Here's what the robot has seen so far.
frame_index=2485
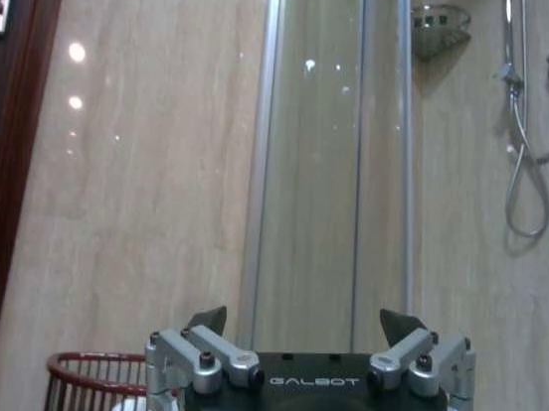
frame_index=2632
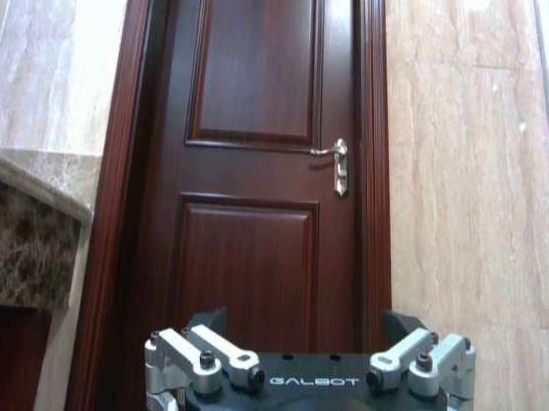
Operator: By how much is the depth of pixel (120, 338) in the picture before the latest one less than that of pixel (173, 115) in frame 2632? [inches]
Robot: 14.4
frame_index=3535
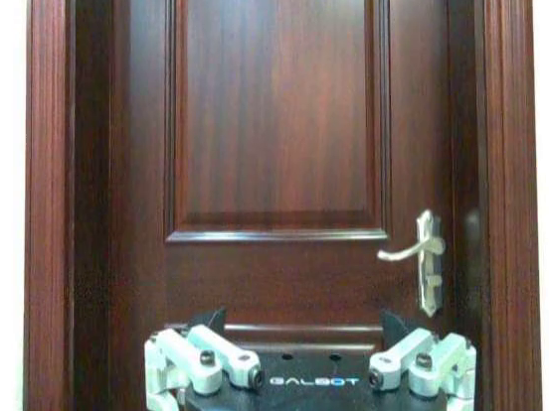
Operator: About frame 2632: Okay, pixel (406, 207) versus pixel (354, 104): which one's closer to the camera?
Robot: pixel (406, 207)
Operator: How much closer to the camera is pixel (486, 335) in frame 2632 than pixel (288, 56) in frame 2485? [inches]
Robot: 7.0
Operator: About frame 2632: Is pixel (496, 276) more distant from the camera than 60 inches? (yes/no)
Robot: no
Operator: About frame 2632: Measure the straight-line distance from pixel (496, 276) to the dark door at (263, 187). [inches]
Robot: 27.7
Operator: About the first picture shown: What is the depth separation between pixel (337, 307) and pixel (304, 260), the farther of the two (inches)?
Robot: 4.9
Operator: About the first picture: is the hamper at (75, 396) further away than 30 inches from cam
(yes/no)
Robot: no
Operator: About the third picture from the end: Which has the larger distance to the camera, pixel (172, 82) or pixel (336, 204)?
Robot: pixel (172, 82)
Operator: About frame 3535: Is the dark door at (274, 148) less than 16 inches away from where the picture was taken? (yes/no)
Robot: no
